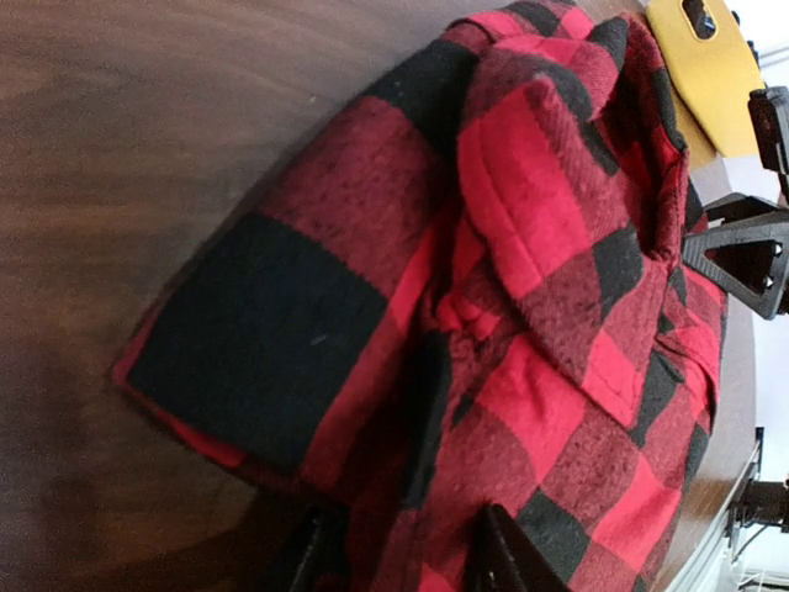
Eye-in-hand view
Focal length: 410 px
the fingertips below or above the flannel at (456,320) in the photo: Below.
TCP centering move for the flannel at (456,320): 1 centimetre to the right, then 4 centimetres up.
